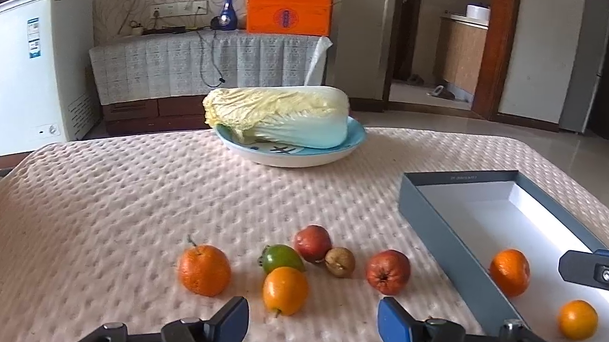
### How wide does the red fruit at <389, 270> measure (inches)? Digits only.
1.3

### What's the depth to the large round orange mandarin at <508, 270> (inches)? Digits only.
9.6

### Let me know the depth of the red fruit at <389, 270>. Give it in inches. Digits only.
9.9

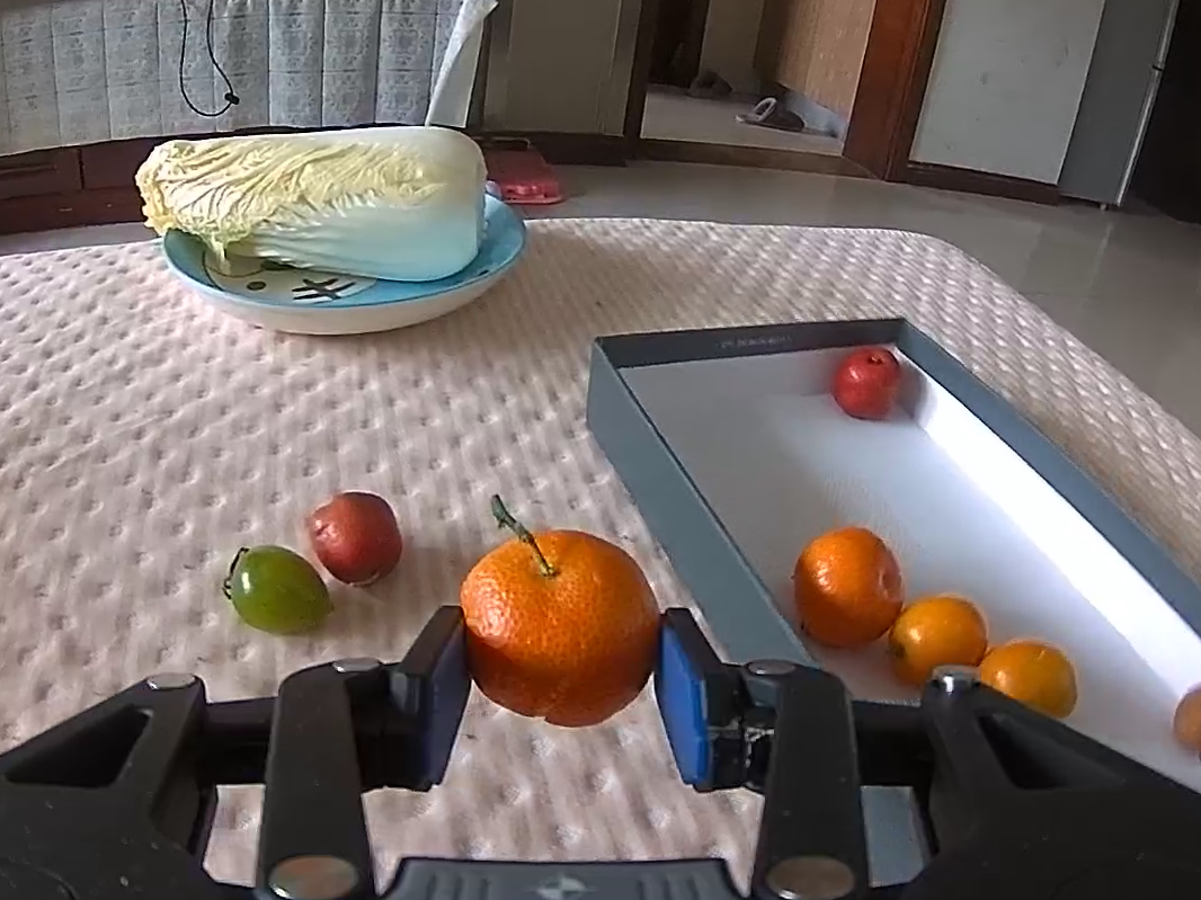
### How wide does the red apple at <356, 541> measure (inches)? Digits only.
1.1

### What's the depth to the red apple at <356, 541> (inches)? Digits only.
10.3

### Let me know the depth of the orange at <845, 577>. Give it in inches. Digits only.
9.9

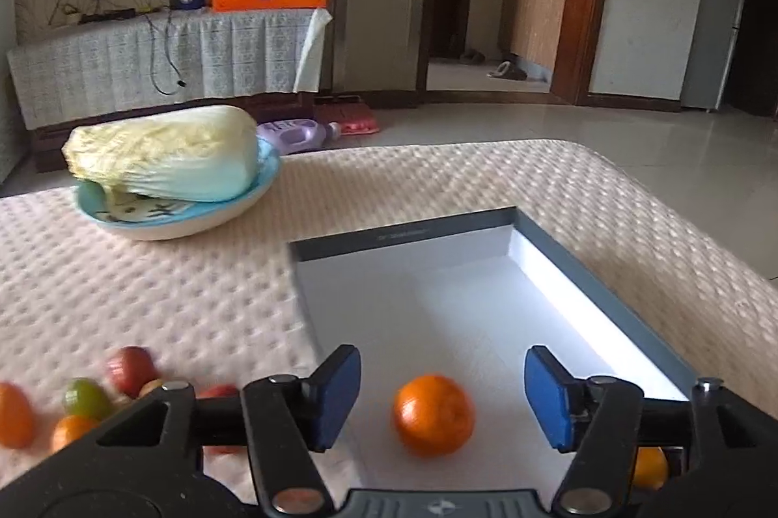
### How wide does the large round orange mandarin at <435, 414> measure (inches)? Digits only.
1.4

### What's the depth to the large round orange mandarin at <435, 414> (inches)? Digits only.
8.2

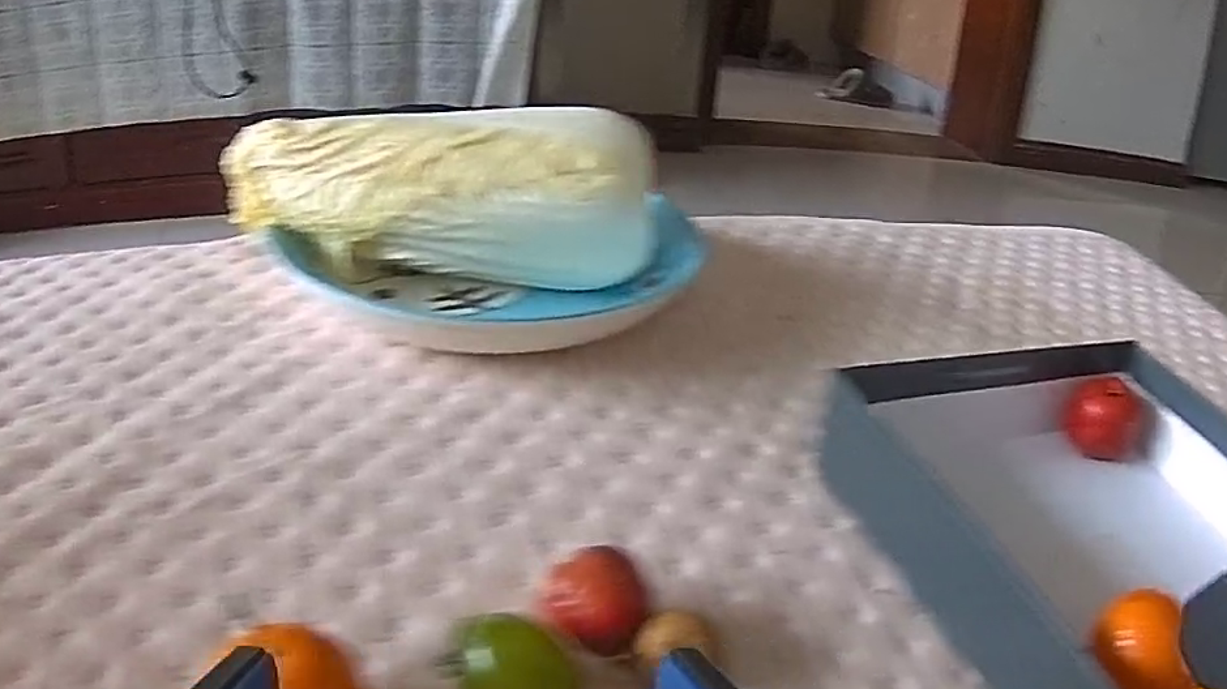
### How wide does the cabbage at <533, 197> measure (inches)? Digits only.
2.8

### What's the depth to the cabbage at <533, 197> (inches)? Digits only.
16.0

